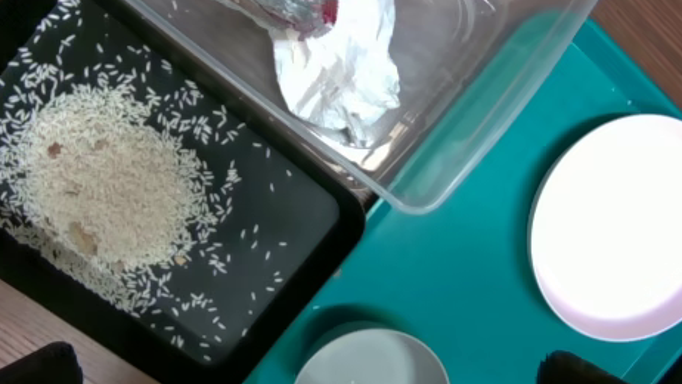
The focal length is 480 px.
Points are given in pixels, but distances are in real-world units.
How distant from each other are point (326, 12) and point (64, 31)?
181 millimetres

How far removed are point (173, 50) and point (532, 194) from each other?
297 mm

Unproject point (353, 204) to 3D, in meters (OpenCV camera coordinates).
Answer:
(0.009, 0.010, 0.365)

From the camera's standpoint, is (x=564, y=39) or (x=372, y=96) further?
(x=372, y=96)

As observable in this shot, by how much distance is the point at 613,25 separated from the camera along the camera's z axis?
15.61 inches

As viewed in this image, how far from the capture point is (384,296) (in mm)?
385

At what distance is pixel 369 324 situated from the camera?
1.231 ft

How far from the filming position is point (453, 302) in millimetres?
397

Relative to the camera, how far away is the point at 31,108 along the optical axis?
316 mm

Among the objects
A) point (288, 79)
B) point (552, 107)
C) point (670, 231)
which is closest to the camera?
point (288, 79)

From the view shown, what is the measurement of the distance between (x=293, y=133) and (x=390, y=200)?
4.30 inches

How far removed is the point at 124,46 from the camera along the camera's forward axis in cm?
32.3

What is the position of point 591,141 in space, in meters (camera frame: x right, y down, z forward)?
(0.195, -0.040, 0.386)

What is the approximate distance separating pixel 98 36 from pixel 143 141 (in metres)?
0.077

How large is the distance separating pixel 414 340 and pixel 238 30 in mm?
253

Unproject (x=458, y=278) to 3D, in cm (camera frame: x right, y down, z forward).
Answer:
(9.5, 7.0, 39.5)

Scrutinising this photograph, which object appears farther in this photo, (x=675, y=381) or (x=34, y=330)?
(x=675, y=381)

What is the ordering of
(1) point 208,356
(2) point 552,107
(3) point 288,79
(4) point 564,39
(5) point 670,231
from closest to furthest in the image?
(4) point 564,39, (3) point 288,79, (1) point 208,356, (2) point 552,107, (5) point 670,231

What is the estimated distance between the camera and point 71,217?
0.329 metres

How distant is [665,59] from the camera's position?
410mm

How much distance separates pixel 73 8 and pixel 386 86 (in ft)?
0.720

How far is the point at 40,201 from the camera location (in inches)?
12.75

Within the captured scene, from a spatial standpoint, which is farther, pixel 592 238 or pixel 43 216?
pixel 592 238
